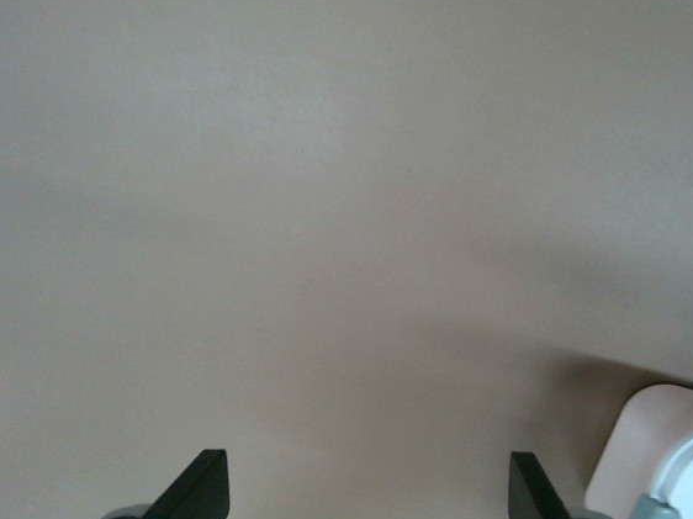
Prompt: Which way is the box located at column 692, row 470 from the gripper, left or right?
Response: Right.

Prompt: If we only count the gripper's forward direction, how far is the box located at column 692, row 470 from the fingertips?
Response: 8.8 in.

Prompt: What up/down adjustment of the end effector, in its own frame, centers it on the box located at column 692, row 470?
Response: 4.1 in down.

